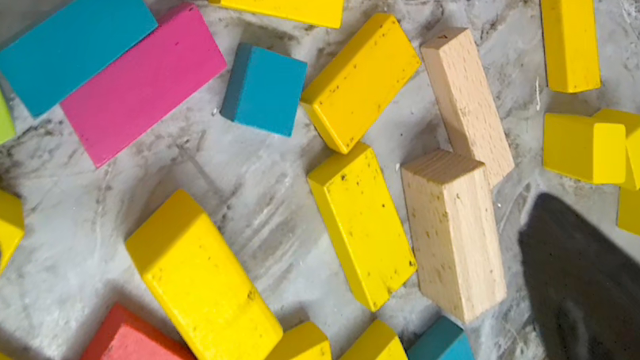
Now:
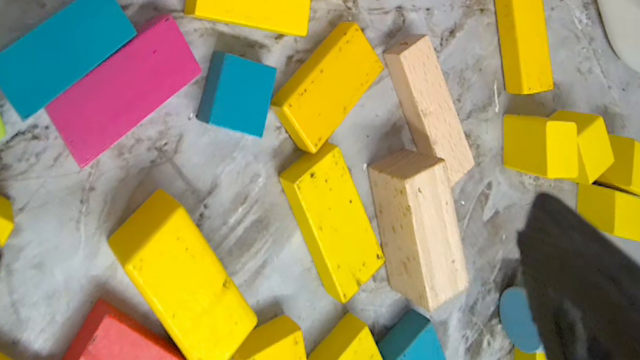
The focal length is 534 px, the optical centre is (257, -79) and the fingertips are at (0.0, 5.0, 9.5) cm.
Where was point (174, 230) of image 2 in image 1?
[196, 237]
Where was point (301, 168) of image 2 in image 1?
[331, 169]
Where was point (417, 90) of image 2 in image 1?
[456, 87]
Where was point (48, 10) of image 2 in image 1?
out of view
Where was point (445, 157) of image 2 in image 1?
[484, 160]
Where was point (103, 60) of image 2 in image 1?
[122, 52]
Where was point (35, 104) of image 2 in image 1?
[48, 98]
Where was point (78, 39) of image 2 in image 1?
[95, 28]
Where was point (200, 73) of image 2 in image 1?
[225, 66]
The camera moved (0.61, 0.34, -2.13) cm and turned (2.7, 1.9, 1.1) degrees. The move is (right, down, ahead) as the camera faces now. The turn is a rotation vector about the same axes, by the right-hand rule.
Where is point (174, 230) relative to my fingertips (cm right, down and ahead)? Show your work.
In image 1: (196, 237)
Lens distortion: small
Without the rotation = (196, 237) rotated by (-2.7, -1.9, -1.1) degrees = (182, 275)
Parallax in y = 275 − 230 = 45 px
Pixels from centre = 275 − (-79) = 354 px
Depth = (focal length × move down − pixels from centre × move ahead) / parallax = (534 × 0.34 − 354 × (-2.13)) / 45 = (181.56 − (-754.02)) / 45 = 935.58 / 45 = 20.8 cm
Right of the camera ≈ -3.2 cm
Down from the camera ≈ 11.2 cm
From the fingertips = (right, down, depth) − fingertips = (-3.2, 11.2, 20.8) − (0.0, 5.0, 9.5) = (-3.2, 6.2, 11.3) cm
Would closing now pinch that exact spot? no
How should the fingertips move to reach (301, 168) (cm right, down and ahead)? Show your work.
In image 1: (331, 169)
Lens distortion: small
Without the rotation = (331, 169) rotated by (-2.7, -1.9, -1.1) degrees = (320, 198)
Parallax in y = 198 − 168 = 30 px
Pixels from centre = 198 − (-79) = 277 px
Depth = (focal length × move down − pixels from centre × move ahead) / parallax = (534 × 0.34 − 277 × (-2.13)) / 30 = (181.56 − (-590.01)) / 30 = 771.57 / 30 = 25.7 cm
Right of the camera ≈ 2.1 cm
Down from the camera ≈ 11.1 cm
From the fingertips = (right, down, depth) − fingertips = (2.1, 11.1, 25.7) − (0.0, 5.0, 9.5) = (2.1, 6.1, 16.2) cm
Would closing now pinch that exact spot? no
